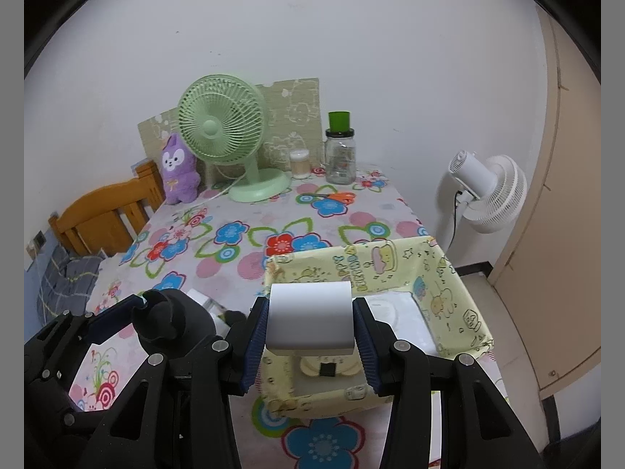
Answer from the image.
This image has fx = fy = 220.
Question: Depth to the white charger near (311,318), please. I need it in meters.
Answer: 0.109 m

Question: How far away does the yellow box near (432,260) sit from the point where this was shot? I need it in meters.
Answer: 0.231 m

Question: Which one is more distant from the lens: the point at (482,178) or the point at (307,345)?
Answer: The point at (482,178)

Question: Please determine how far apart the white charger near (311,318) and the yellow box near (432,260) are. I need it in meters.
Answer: 0.187 m

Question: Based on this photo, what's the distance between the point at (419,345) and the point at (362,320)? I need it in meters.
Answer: 0.191 m

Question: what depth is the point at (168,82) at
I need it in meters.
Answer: 0.421 m

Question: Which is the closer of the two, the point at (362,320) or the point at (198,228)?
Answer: The point at (362,320)

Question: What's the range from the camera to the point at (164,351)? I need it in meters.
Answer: 0.107 m

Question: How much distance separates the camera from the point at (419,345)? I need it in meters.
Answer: 0.228 m

